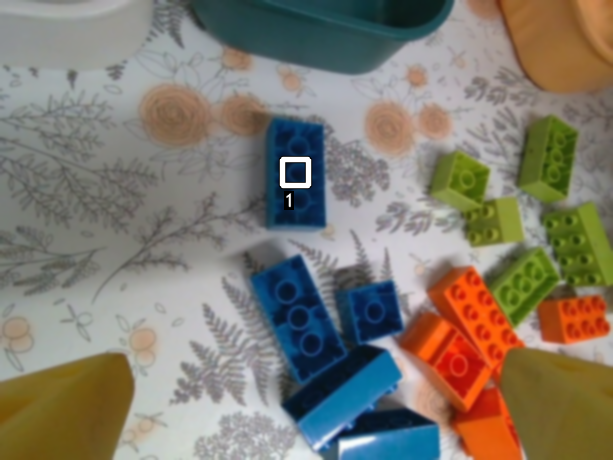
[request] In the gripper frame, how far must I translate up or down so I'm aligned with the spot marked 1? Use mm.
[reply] 5 millimeters up.
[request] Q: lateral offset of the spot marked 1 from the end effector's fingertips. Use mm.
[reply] 11 millimeters left.
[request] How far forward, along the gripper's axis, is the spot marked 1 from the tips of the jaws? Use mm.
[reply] ~148 millimeters.
